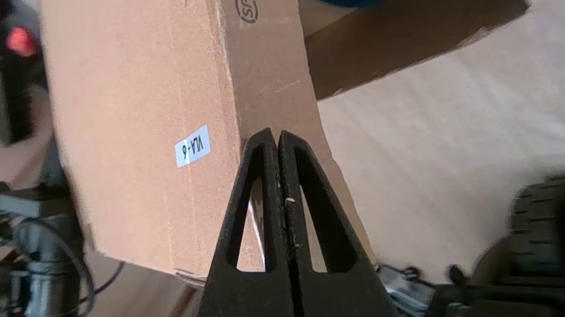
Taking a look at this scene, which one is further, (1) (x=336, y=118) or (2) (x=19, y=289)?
(1) (x=336, y=118)

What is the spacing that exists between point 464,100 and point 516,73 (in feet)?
0.249

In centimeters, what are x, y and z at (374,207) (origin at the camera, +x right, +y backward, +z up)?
(19.6, -92.2, -10.7)

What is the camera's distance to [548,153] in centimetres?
56.7

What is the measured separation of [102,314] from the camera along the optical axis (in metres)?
1.003

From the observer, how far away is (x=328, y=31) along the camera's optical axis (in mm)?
541

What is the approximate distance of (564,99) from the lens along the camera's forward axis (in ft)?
1.622

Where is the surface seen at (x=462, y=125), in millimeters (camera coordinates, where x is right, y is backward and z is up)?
(246, -600, 46)

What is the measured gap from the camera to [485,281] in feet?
1.768

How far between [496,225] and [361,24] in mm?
451

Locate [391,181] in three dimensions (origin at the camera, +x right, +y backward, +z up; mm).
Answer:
(201, -801, -43)

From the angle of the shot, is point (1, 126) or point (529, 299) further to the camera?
point (1, 126)

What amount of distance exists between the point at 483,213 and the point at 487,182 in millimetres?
90

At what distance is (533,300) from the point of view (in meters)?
0.457

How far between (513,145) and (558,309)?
230 mm

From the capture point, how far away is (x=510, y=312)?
0.451m

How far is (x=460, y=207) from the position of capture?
0.755m

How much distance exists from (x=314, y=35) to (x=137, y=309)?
83.4 cm

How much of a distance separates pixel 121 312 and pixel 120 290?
0.179 ft

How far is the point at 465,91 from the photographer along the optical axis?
0.550 meters

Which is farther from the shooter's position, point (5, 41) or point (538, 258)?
point (5, 41)
